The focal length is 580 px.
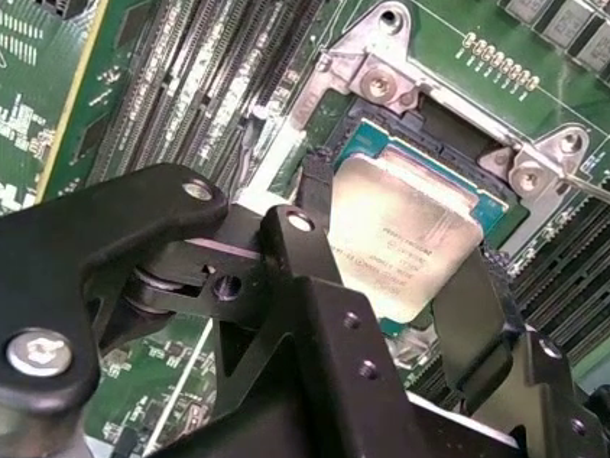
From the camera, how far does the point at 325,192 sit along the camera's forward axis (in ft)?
0.421

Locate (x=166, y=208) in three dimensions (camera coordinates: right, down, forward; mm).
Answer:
(-23, -3, 98)

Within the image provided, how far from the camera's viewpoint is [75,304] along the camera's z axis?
71 mm

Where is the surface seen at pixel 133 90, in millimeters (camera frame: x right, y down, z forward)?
(-42, -34, 149)

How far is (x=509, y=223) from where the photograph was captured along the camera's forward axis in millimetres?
159

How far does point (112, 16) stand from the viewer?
115mm

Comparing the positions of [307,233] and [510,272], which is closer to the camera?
[307,233]

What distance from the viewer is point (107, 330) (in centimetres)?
9.8

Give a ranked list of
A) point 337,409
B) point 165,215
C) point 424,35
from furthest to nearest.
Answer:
point 424,35 > point 165,215 > point 337,409

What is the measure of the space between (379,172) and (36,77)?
9.0cm

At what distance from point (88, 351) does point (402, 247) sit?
0.321ft

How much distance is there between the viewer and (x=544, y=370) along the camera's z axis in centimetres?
10.5

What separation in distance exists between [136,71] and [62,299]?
89mm

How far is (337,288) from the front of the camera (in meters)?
0.090

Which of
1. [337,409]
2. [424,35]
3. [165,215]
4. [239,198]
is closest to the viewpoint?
[337,409]

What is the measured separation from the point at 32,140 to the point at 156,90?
0.134 feet

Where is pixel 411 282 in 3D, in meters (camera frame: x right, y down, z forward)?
(0.029, 0.015, 0.155)

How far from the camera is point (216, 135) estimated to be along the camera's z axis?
6.04 inches

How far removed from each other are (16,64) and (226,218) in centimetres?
7.9

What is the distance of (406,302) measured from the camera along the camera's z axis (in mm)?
159

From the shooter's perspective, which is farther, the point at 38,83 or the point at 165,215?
the point at 38,83

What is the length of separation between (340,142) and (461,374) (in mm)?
63
